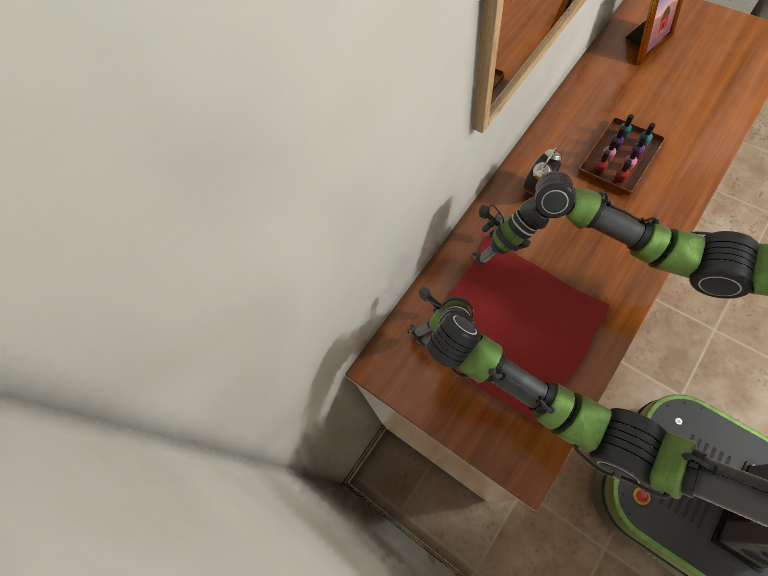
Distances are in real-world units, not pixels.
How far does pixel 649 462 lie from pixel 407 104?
671 mm

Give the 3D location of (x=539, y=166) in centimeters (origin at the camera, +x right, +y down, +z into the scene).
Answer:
(36.0, -28.1, 113.3)

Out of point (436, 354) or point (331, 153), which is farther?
point (436, 354)

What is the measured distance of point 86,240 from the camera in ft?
1.255

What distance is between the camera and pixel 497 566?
5.435ft

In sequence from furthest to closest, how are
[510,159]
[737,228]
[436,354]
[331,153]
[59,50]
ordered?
1. [737,228]
2. [510,159]
3. [436,354]
4. [331,153]
5. [59,50]

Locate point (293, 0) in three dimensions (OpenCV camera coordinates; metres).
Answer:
(-0.080, -0.253, 0.431)

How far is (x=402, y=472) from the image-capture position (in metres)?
1.810

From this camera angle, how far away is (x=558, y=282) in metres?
1.140

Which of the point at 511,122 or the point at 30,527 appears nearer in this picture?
the point at 30,527

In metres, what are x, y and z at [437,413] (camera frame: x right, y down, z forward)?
(0.115, 0.270, 1.052)

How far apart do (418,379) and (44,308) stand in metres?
0.805

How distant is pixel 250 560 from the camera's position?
1.441 ft

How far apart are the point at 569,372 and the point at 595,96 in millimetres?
798

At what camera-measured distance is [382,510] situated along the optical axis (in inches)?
68.11

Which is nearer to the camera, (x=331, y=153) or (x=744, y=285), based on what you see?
(x=331, y=153)

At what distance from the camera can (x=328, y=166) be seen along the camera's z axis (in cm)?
61.5

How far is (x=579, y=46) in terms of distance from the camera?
4.447ft

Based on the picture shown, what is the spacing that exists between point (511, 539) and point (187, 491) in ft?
4.937

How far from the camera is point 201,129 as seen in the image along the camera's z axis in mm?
420

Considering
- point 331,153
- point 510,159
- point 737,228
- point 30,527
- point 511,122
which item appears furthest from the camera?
point 737,228

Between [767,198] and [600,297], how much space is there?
1575mm

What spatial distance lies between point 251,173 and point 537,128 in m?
1.049
